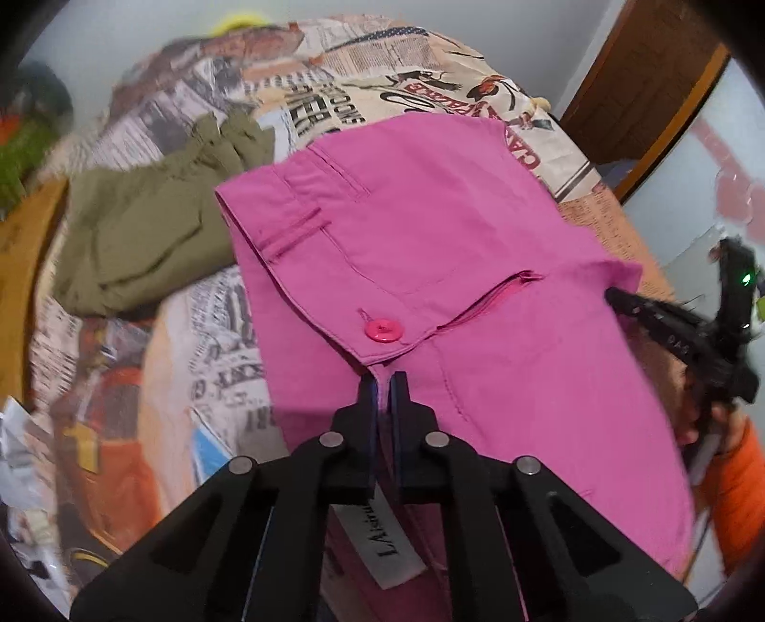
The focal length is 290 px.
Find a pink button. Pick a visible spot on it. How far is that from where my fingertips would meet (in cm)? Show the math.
Where the fingertips would meet: pixel (383, 384), depth ≈ 13.1 cm
Pink button: pixel (383, 331), depth ≈ 12.8 cm
Forward = object depth - fingertip depth = 12.8 - 13.1 = -0.3 cm
Right of the fingertips ≈ 0.0 cm
Down from the fingertips ≈ -2.4 cm
Straight-line distance = √(forward² + right² + down²) = √((-0.3)² + 0.0² + (-2.4)²) = 2.4 cm
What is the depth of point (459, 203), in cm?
20.3
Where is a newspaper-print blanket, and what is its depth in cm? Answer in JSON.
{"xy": [335, 96], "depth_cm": 27.2}
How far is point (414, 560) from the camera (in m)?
0.078
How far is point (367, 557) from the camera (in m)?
0.079
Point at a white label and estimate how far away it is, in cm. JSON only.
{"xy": [387, 546], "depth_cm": 8.1}
